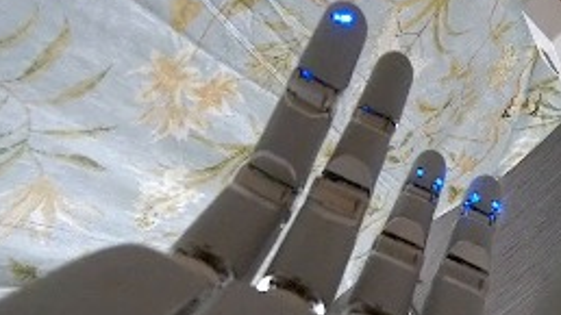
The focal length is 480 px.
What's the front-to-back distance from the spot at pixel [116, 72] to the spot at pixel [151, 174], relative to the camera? 10.0 centimeters.
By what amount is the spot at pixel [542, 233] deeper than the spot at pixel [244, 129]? 112.3 centimeters.
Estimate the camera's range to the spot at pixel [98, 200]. 58.2 centimeters.
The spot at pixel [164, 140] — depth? 55.6 centimeters.
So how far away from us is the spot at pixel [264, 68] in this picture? 53.5 centimeters.
